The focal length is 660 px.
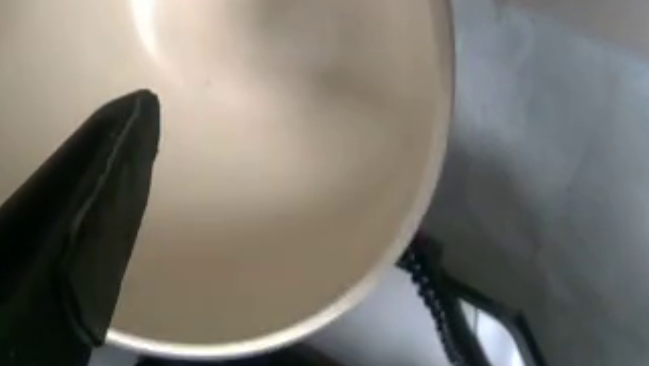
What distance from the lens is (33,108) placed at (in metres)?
0.174

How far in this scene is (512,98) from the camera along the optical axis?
0.689m

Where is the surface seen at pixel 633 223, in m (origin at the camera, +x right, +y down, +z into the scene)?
(0.311, 0.040, 0.650)

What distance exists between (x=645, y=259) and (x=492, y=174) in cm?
17.2

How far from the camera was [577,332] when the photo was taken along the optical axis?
2.211ft

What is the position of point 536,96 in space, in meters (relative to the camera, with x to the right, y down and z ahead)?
(0.225, -0.092, 0.681)

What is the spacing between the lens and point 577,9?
55.6 centimetres

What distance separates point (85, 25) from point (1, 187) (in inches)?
1.83

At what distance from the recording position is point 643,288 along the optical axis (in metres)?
0.648

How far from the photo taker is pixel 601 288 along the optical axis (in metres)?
0.663

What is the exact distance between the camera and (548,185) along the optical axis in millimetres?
679

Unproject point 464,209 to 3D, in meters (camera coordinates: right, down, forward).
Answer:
(0.152, 0.027, 0.712)

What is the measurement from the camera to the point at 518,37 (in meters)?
0.686

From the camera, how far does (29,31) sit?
17.1 cm

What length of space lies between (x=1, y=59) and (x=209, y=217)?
0.218 feet
